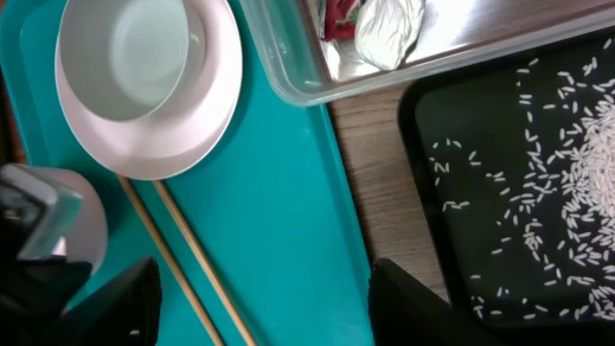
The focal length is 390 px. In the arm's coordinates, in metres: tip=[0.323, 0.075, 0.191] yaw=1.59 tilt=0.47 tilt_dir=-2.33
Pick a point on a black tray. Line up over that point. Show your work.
Black tray: pixel (460, 104)
Where the gripper would land: (356, 158)
Gap right in the image ≈ 0.066 m
Gap up in the image ≈ 0.041 m
Image right, in the arm's axes = (cos(yaw), sin(yaw)) = (cos(1.59), sin(1.59)) = (-0.019, 1.000)
Image up, in the arm's axes = (-sin(yaw), cos(yaw)) = (-1.000, -0.019)
Move = gap right × image right + gap up × image up = 0.066 × (-0.019, 1.000) + 0.041 × (-1.000, -0.019) = (-0.042, 0.065) m
Target = tip + move = (0.323, 0.075) + (-0.042, 0.065) = (0.281, 0.140) m
Length of the move = √((-0.042)² + 0.065²) = 0.077 m
Already lined up (within 0.02 m)? 0.077 ≥ 0.02, so no
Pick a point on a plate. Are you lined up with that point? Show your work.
Plate: pixel (149, 148)
Where the gripper would land: (356, 158)
Gap right in the image ≈ -0.175 m
Gap up in the image ≈ -0.002 m
Image right, in the arm's axes = (cos(yaw), sin(yaw)) = (cos(1.59), sin(1.59)) = (-0.019, 1.000)
Image up, in the arm's axes = (-sin(yaw), cos(yaw)) = (-1.000, -0.019)
Move = gap right × image right + gap up × image up = -0.175 × (-0.019, 1.000) + (-0.002) × (-1.000, -0.019) = (0.005, -0.175) m
Target = tip + move = (0.323, 0.075) + (0.005, -0.175) = (0.328, -0.100) m
Length of the move = √(0.005² + (-0.175)²) = 0.175 m
Lined up (within 0.02 m)? 0.175 ≥ 0.02, so no
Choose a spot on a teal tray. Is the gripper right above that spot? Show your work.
Teal tray: pixel (262, 197)
Where the gripper would land: (356, 158)
Gap right in the image ≈ -0.072 m
Gap up in the image ≈ -0.036 m
Image right, in the arm's axes = (cos(yaw), sin(yaw)) = (cos(1.59), sin(1.59)) = (-0.019, 1.000)
Image up, in the arm's axes = (-sin(yaw), cos(yaw)) = (-1.000, -0.019)
Move = gap right × image right + gap up × image up = -0.072 × (-0.019, 1.000) + (-0.036) × (-1.000, -0.019) = (0.037, -0.071) m
Target = tip + move = (0.323, 0.075) + (0.037, -0.071) = (0.360, 0.004) m
Length of the move = √(0.037² + (-0.071)²) = 0.080 m
Lined up (within 0.02 m)? 0.080 ≥ 0.02, so no
